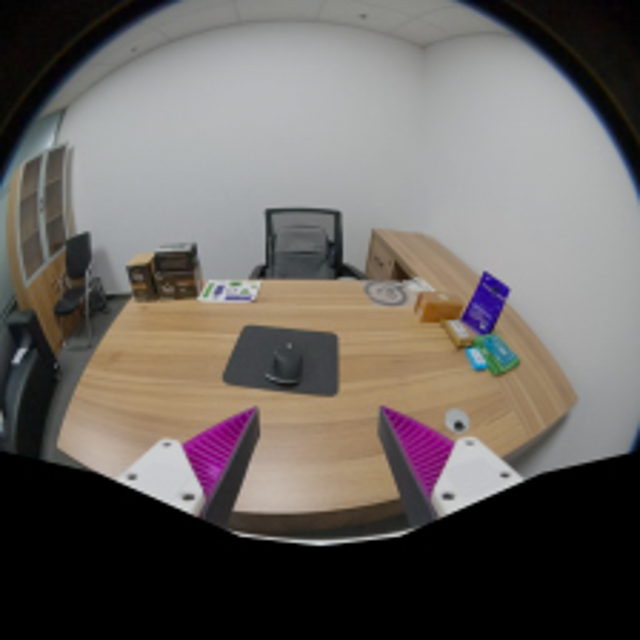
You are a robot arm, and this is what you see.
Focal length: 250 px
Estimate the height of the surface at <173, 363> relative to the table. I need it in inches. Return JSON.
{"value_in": 0.0}

